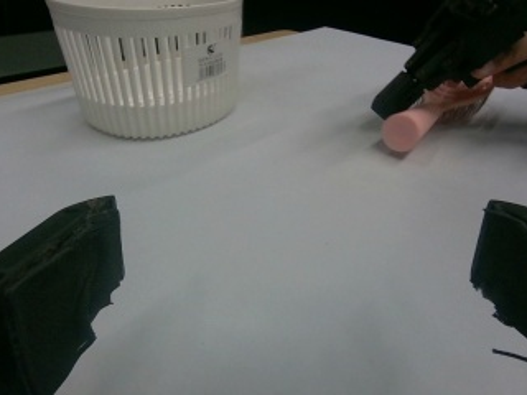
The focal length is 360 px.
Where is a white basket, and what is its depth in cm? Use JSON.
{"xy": [150, 50], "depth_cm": 25.6}
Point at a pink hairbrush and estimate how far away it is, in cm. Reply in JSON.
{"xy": [448, 104], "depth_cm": 33.4}
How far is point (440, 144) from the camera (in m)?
0.326
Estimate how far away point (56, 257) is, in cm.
6.4
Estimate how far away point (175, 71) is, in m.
0.272
